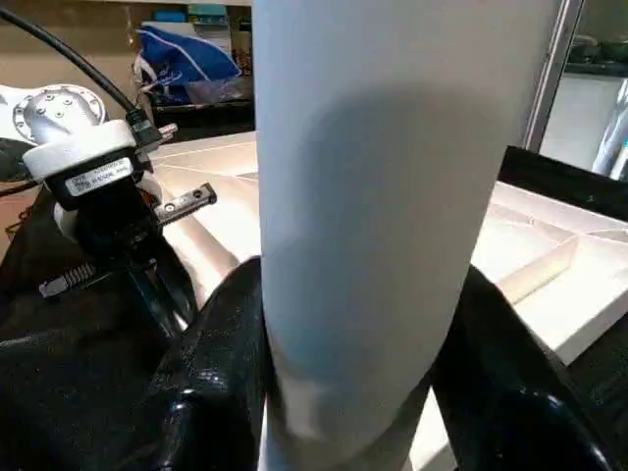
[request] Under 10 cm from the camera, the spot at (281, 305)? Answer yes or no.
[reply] Yes
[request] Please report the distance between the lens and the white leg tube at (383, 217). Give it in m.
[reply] Around 0.053 m.
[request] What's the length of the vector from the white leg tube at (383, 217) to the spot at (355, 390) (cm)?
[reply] Just about 3.3 cm.
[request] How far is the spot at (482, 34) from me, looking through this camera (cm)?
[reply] 4.3 cm from the camera.
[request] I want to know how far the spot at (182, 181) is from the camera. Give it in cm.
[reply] It's roughly 44.2 cm from the lens.
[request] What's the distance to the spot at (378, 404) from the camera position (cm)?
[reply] It's roughly 7.0 cm from the lens.
